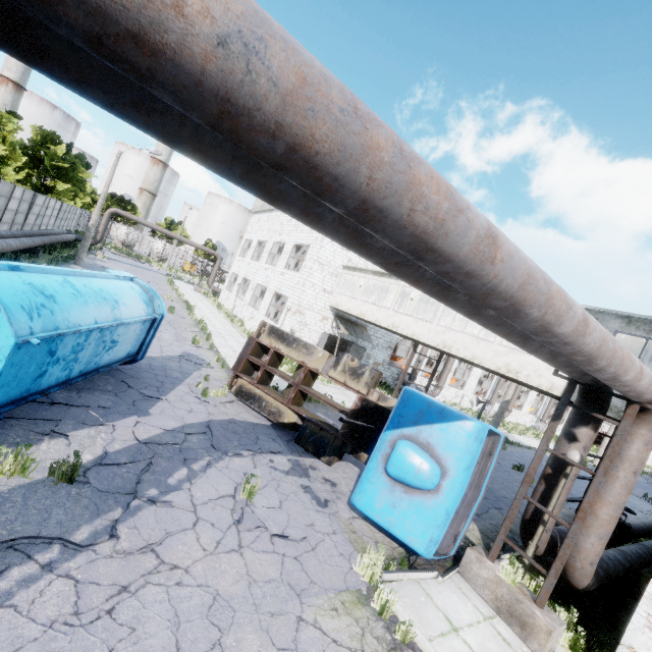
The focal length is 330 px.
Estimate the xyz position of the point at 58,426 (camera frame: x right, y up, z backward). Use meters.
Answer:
(-5.17, -1.94, -6.30)

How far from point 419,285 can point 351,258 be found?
2044 cm

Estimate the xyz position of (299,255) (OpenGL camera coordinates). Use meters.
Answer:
(-3.41, 8.94, -41.16)

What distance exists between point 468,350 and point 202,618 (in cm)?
1259

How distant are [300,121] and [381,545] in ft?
22.5

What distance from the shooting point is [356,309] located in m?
20.9

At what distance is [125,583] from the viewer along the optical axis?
412 cm

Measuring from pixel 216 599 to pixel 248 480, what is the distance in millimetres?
2368

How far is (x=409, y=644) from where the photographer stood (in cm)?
493

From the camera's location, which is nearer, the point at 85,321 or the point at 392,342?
the point at 85,321

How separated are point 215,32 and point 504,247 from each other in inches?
92.5

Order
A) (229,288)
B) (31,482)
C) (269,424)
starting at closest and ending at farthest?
1. (31,482)
2. (269,424)
3. (229,288)

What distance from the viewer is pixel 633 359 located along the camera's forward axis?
4684 mm

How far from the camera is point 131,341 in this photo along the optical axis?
9078mm

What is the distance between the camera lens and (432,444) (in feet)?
21.6

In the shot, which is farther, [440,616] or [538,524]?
[538,524]

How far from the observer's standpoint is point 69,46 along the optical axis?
1.76 metres

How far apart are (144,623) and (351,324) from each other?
21445 mm

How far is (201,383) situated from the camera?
1104cm

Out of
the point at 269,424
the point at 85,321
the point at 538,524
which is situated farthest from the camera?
the point at 269,424

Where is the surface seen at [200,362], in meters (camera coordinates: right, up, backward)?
(-5.31, -1.53, -13.77)

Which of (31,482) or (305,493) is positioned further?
(305,493)

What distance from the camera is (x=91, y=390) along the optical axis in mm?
8188
